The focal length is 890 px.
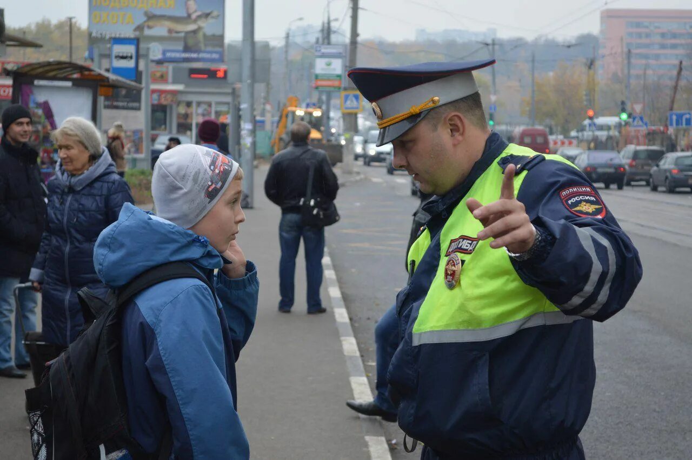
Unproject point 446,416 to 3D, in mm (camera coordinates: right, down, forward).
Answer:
(261, 485, 2318)

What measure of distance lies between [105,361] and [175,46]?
35.6 m

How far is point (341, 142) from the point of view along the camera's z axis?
47969 mm

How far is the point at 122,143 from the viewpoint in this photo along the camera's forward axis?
12109 mm

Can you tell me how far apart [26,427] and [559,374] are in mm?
4173

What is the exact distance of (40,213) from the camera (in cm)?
658

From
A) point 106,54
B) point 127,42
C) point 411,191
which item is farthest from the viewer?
point 411,191

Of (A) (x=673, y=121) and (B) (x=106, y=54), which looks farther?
(A) (x=673, y=121)

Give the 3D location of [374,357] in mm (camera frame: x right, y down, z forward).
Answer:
(244, 1097, 7660)

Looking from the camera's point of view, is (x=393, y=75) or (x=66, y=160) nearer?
(x=393, y=75)

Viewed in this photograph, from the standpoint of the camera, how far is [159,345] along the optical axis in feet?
7.40

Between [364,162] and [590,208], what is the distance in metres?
54.1

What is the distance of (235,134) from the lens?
22000 millimetres

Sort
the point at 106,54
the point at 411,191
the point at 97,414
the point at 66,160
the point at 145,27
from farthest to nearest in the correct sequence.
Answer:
1. the point at 145,27
2. the point at 411,191
3. the point at 106,54
4. the point at 66,160
5. the point at 97,414

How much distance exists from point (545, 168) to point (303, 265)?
36.2 ft

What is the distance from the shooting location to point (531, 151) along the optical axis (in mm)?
2547

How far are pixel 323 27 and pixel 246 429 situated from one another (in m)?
56.1

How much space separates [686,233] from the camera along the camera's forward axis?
1841cm

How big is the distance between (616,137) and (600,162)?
35273 mm

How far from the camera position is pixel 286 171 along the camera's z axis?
946 centimetres

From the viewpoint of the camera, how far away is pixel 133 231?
2408 millimetres

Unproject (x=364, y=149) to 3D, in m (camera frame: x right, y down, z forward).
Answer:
(1.20, -5.18, 57.28)

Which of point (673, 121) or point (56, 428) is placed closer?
point (56, 428)
